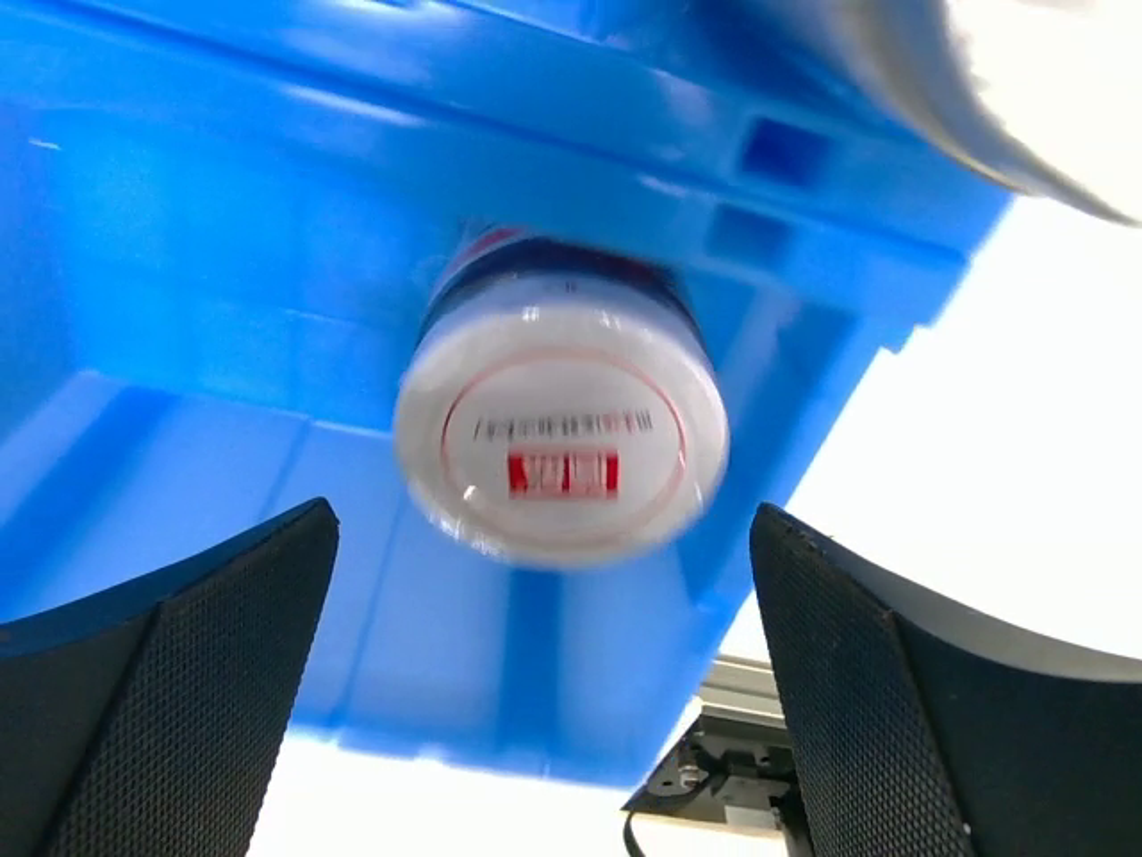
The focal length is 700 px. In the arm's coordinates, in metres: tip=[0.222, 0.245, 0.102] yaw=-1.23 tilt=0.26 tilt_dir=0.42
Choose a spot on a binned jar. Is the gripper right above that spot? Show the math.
Binned jar: at (562, 440)
Spot straight below the gripper: (541, 516)
Offset right in the image ~ 0.004 m
Offset up in the image ~ 0.027 m
Image right, in the arm's axes = (cos(yaw), sin(yaw)) = (cos(-1.23), sin(-1.23)) = (0.334, -0.942)
Image up, in the arm's axes = (-sin(yaw), cos(yaw)) = (0.942, 0.334)
Move = offset right * image right + offset up * image up = 0.004 * (0.334, -0.942) + 0.027 * (0.942, 0.334) = (0.027, 0.005) m
Target = tip + move = (0.222, 0.245) + (0.027, 0.005) = (0.249, 0.250) m
Length of the move = sqrt(0.027**2 + 0.005**2) = 0.027 m
Lined up (within 0.02 m)? 0.027 >= 0.02, so no
